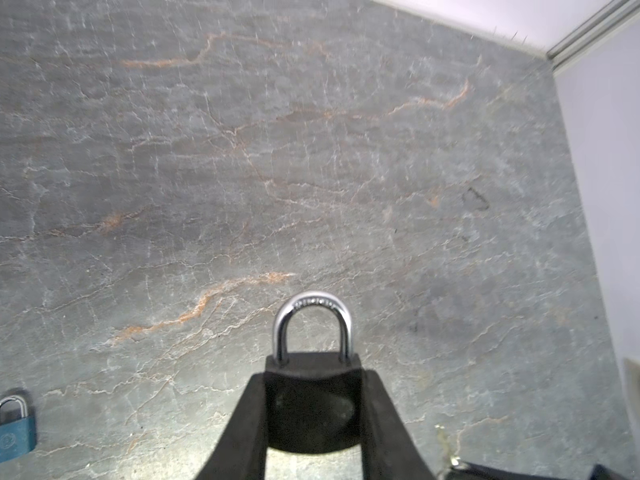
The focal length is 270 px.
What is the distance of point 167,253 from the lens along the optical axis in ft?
0.861

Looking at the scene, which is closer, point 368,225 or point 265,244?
point 265,244

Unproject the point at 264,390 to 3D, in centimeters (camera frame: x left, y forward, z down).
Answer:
(1.8, 8.3, 4.4)

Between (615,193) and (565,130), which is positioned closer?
(615,193)

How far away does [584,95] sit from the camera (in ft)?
1.671

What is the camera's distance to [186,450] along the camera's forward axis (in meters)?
0.237

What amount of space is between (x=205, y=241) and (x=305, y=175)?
0.137 m

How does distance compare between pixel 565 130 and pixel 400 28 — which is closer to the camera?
pixel 400 28

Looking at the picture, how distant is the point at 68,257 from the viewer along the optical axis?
23.6 centimetres

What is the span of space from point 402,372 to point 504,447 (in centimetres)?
15.9

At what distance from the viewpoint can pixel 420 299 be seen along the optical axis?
1.127ft

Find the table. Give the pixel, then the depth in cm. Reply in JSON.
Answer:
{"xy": [210, 166], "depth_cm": 29.2}

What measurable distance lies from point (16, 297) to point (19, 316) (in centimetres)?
1.5

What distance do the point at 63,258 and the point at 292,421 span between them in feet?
0.896

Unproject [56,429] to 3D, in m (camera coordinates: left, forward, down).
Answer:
(0.216, 0.212, 0.145)

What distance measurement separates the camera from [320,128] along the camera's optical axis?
34.6cm

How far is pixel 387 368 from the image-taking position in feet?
1.023

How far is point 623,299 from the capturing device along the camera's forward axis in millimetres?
443
